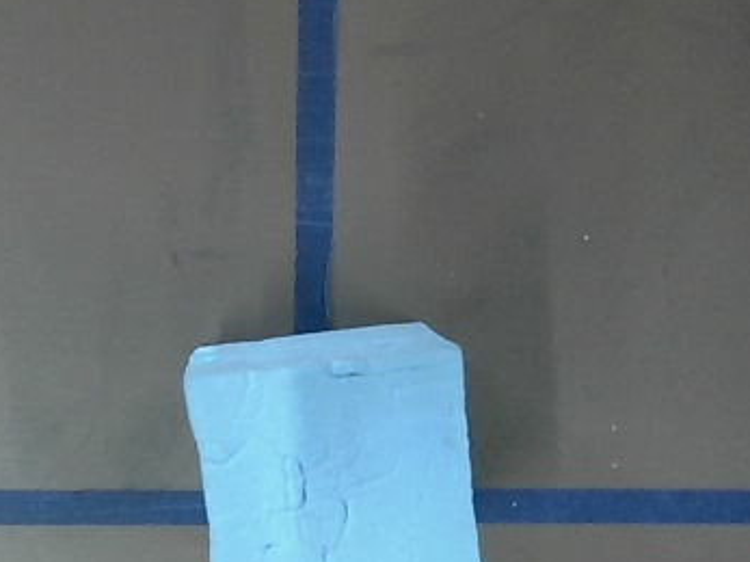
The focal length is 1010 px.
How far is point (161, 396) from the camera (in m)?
0.27
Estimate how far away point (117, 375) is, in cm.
26.7
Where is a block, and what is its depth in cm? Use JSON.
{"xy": [333, 442], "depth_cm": 21.1}
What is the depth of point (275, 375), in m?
0.21
